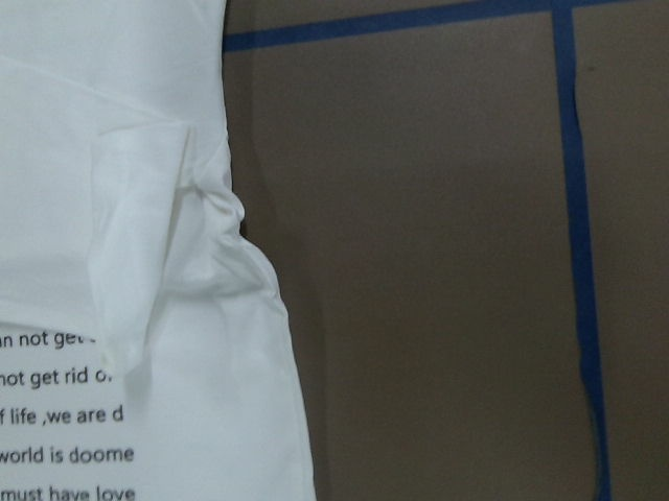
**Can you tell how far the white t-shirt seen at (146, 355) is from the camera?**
Roughly 0.269 m from the viewpoint.

